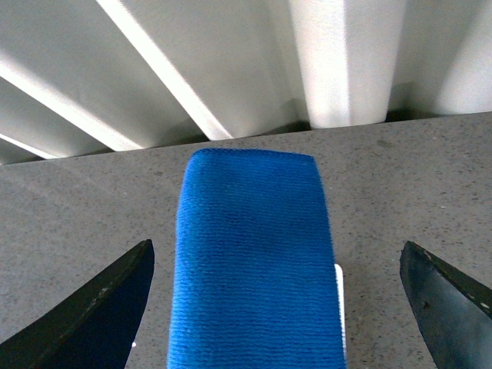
**Range to the towel located at (254,261) in centimeters?**
16.8

**Does the direction the gripper faces take it within 2 centimeters of the towel located at (254,261)?**
No.

